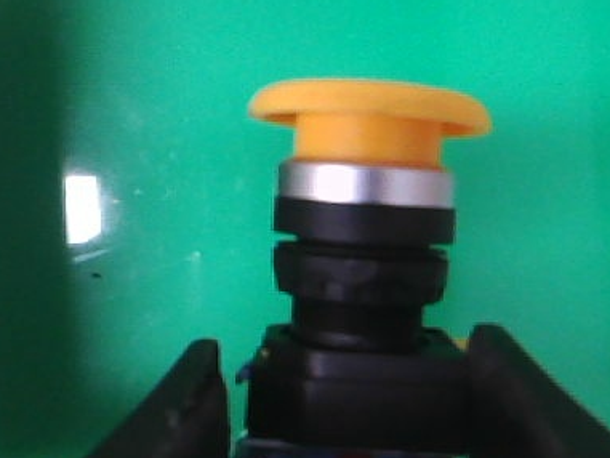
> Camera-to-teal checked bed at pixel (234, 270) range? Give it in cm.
I can't spot any teal checked bed.
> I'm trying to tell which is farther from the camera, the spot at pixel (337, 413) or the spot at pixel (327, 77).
The more distant is the spot at pixel (327, 77).
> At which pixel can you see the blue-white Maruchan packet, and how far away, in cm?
The camera can't see the blue-white Maruchan packet from here.
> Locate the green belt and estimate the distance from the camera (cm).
(601, 55), 17.4 cm
